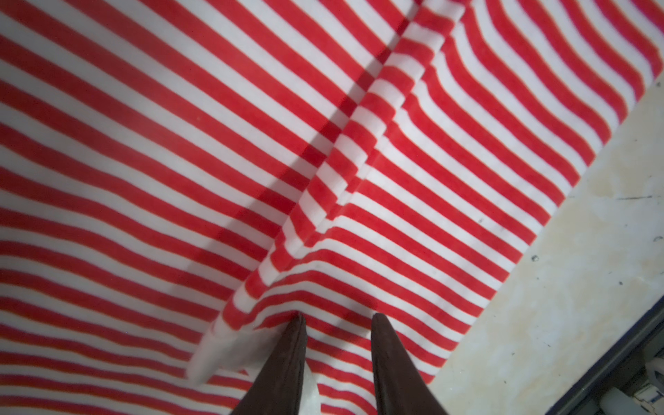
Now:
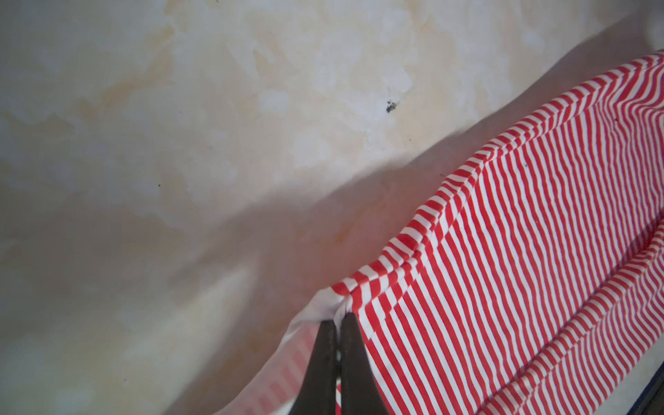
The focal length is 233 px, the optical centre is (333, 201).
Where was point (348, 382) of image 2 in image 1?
on the gripper
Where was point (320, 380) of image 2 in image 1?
on the gripper
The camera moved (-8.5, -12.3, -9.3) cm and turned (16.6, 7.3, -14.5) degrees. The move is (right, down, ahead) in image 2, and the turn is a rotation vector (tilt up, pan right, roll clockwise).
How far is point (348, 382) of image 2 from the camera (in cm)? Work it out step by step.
In image 1: it moves with the camera, so can't triangulate
Depth ≈ 6.2 cm
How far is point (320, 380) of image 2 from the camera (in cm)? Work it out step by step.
In image 1: it moves with the camera, so can't triangulate
Depth ≈ 6.2 cm
